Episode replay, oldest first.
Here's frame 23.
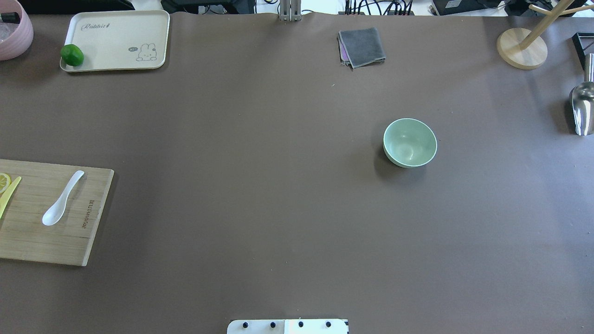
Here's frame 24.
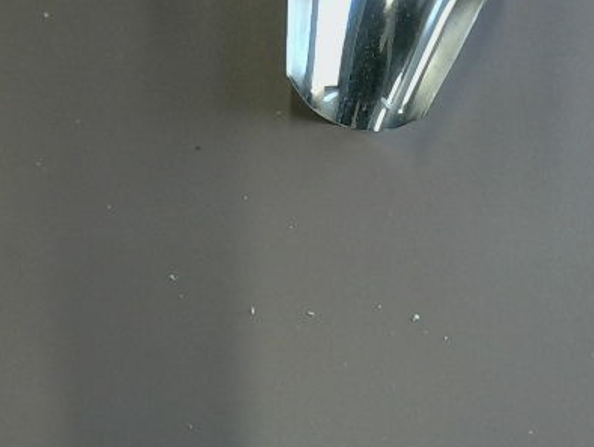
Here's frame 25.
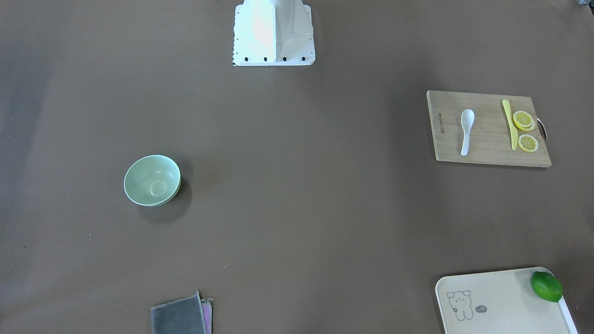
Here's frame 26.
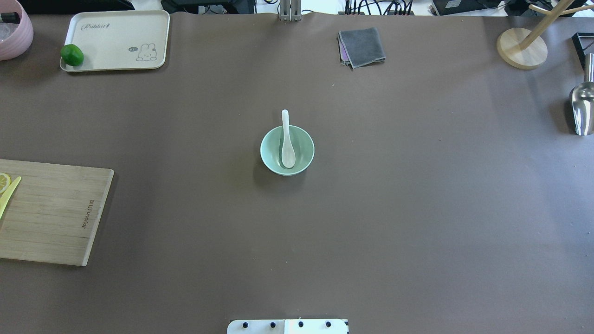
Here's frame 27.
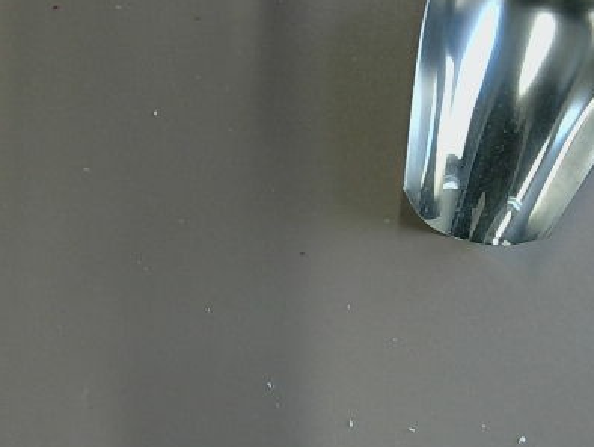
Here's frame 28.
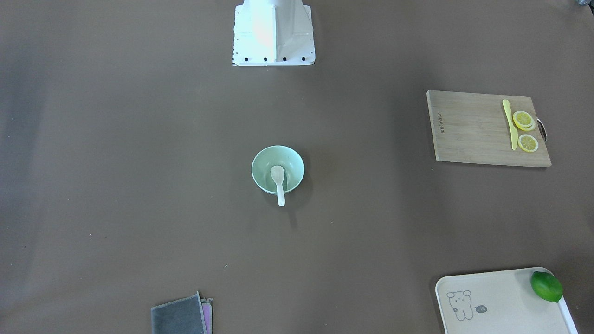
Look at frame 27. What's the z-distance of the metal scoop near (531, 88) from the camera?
Approximately 30.1 cm
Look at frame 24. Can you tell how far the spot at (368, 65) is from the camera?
Approximately 32.4 cm
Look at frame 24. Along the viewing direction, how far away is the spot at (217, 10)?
Approximately 34.4 cm
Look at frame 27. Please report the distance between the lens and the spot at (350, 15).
Approximately 33.1 cm
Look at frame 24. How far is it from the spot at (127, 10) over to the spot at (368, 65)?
Approximately 12.1 cm
